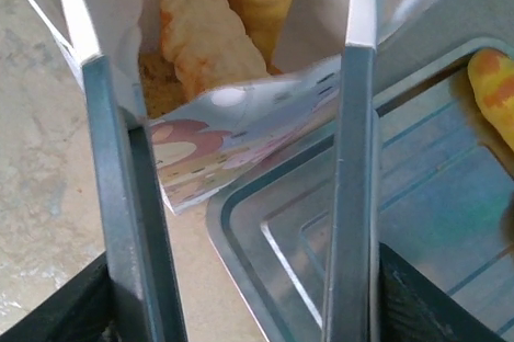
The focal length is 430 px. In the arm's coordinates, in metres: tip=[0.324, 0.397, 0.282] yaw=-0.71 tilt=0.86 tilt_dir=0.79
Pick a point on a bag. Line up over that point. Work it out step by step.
Bag: at (88, 12)
Where the gripper would land: (224, 281)
Error right in the picture ≈ -0.036 m
Error up in the picture ≈ 0.053 m
Picture right, in the arm's axes = (cos(yaw), sin(yaw)) = (cos(-0.71), sin(-0.71)) = (0.758, -0.652)
Picture up, in the arm's axes = (-sin(yaw), cos(yaw)) = (0.652, 0.758)
Move = error right × picture right + error up × picture up = -0.036 × (0.758, -0.652) + 0.053 × (0.652, 0.758) = (0.007, 0.064) m
Target = tip + move = (0.324, 0.397) + (0.007, 0.064) = (0.331, 0.461) m
Distance to move = √(0.007² + 0.064²) = 0.064 m
Already lined up (within 0.02 m)? 0.064 ≥ 0.02, so no
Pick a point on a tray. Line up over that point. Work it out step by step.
Tray: at (453, 228)
Where the gripper would land: (224, 281)
Error right in the picture ≈ 0.199 m
Error up in the picture ≈ 0.042 m
Picture right, in the arm's axes = (cos(yaw), sin(yaw)) = (cos(-0.71), sin(-0.71)) = (0.758, -0.652)
Picture up, in the arm's axes = (-sin(yaw), cos(yaw)) = (0.652, 0.758)
Move = error right × picture right + error up × picture up = 0.199 × (0.758, -0.652) + 0.042 × (0.652, 0.758) = (0.178, -0.098) m
Target = tip + move = (0.324, 0.397) + (0.178, -0.098) = (0.502, 0.299) m
Distance to move = √(0.178² + (-0.098)²) = 0.203 m
Already lined up (within 0.02 m)? 0.203 ≥ 0.02, so no
